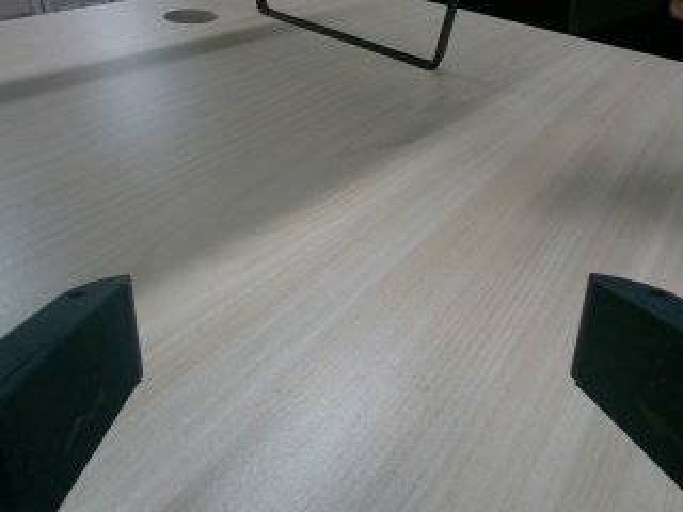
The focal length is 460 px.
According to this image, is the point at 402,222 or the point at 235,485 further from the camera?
the point at 402,222

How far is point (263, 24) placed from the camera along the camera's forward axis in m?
0.452

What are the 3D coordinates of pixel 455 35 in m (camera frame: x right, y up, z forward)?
(0.116, 0.226, 0.480)

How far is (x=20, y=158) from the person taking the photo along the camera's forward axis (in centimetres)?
23.9

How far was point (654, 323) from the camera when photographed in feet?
0.256

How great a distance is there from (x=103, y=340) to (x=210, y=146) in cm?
20.9

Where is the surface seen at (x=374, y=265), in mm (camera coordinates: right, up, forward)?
(14, -4, 204)

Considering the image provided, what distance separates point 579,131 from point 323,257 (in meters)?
0.230

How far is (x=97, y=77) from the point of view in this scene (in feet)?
1.064

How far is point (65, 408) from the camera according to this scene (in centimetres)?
6.7

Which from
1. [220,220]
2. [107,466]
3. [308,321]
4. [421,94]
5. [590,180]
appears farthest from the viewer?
[421,94]

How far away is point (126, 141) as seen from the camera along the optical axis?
0.262 meters

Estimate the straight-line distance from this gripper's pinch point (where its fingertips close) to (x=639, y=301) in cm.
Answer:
5.7

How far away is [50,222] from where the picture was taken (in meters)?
0.203

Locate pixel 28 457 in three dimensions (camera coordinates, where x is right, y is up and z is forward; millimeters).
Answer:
(-42, -27, 59)

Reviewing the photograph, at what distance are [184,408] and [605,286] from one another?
122 millimetres

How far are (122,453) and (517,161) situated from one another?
0.852 feet

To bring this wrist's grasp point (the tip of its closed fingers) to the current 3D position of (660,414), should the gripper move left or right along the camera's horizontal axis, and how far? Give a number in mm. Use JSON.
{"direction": "right", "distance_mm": 49}

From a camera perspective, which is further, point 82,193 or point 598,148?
point 598,148

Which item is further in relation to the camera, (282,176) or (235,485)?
(282,176)

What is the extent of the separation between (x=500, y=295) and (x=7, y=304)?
195 mm

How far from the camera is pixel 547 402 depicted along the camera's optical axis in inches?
6.35

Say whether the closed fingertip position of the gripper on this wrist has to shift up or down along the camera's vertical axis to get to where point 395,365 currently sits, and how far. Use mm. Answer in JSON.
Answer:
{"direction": "down", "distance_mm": 31}

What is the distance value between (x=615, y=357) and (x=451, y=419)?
0.077m

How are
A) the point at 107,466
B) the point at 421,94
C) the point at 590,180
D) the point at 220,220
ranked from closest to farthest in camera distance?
the point at 107,466
the point at 220,220
the point at 590,180
the point at 421,94

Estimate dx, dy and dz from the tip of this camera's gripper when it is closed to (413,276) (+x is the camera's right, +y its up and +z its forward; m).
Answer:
(0.027, -0.001, 0.087)

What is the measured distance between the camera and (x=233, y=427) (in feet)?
0.466
